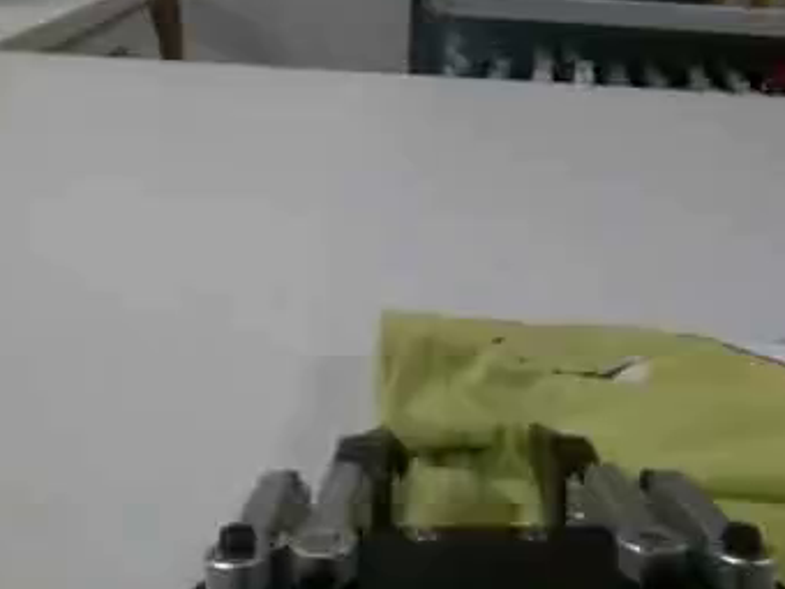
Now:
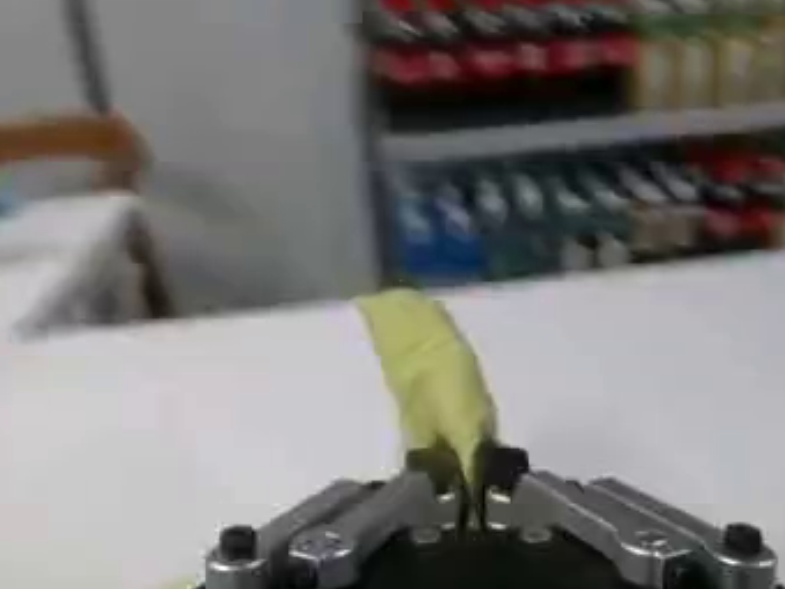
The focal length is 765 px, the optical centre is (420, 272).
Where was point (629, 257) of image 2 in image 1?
hidden
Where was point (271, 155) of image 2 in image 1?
[326, 11]
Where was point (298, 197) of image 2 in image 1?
[348, 61]
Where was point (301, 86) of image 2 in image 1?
out of view
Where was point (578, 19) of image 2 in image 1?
out of view
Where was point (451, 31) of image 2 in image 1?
out of view
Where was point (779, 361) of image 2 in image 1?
out of view
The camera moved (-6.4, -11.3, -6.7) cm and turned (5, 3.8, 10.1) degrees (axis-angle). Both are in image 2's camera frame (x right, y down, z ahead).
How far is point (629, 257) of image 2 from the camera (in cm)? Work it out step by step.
Match in image 1: hidden, so can't triangulate
Estimated depth ≈ 145.7 cm
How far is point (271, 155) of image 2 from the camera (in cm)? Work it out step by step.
Match in image 1: (326, 11)
Lens distortion: small
Corrected for the turn = (326, 11) rotated by (-5, -3.8, -10.1) degrees = (239, 105)
Parallax in y = 105 − 155 = -50 px
Pixels from centre = 105 − 272 = -167 px
Depth = (focal length × move down − pixels from centre × move ahead) ÷ parallax = (765 × (-11.3) − (-167) × (-6.7)) ÷ (-50) = (-8644.5 − 1118.9) ÷ (-50) = -9763.4 ÷ (-50) = 195.3 cm
